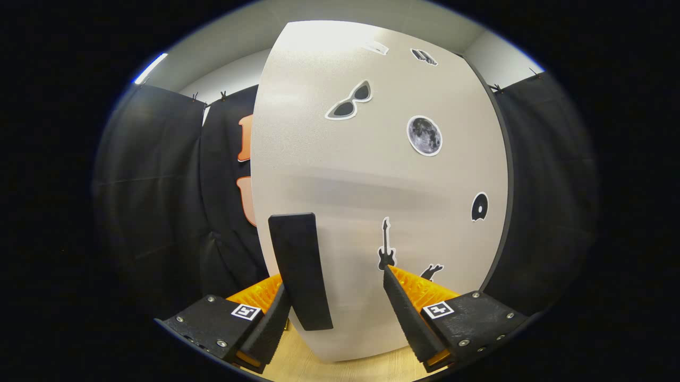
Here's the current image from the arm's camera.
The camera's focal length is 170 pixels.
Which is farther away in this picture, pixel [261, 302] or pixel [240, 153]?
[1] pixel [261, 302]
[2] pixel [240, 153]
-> 2
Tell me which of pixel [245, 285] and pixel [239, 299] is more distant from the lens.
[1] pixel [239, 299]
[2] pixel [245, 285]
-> 2
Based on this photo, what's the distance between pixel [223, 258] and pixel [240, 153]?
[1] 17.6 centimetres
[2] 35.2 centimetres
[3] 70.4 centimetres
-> 3
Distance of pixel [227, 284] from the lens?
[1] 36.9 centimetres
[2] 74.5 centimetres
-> 2
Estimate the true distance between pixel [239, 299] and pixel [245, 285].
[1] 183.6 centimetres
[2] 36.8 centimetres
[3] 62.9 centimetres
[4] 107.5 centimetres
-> 4
